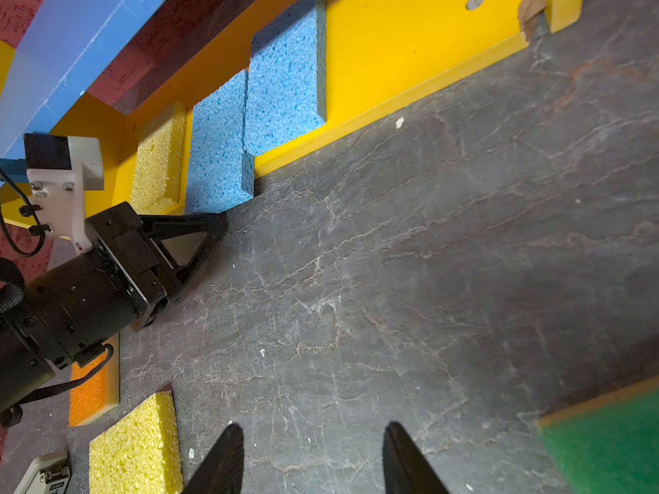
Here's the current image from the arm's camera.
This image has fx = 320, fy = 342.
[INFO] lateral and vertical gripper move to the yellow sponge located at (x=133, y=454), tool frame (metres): 0.152 left, 0.174 down
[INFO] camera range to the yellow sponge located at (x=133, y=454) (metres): 0.275
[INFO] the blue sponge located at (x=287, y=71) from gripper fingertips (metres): 0.256
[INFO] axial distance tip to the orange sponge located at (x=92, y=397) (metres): 0.174
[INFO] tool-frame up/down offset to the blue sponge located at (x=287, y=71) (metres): 0.104 up
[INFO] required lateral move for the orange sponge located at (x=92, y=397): left
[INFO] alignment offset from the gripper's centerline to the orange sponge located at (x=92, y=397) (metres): 0.227 left, 0.178 down
